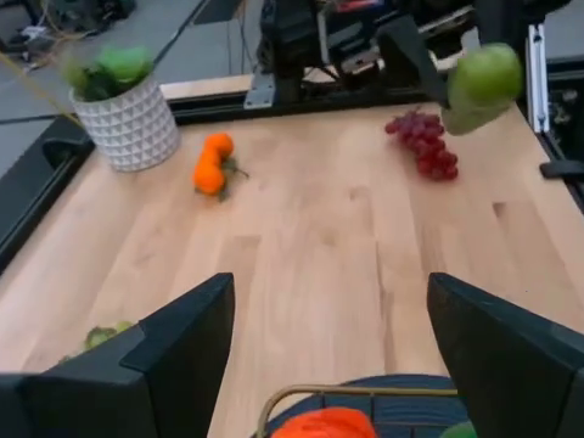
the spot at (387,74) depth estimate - 34 cm.
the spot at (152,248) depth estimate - 51 cm.
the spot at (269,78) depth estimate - 76 cm.
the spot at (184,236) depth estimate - 52 cm.
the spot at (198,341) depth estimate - 8 cm.
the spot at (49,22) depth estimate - 414 cm.
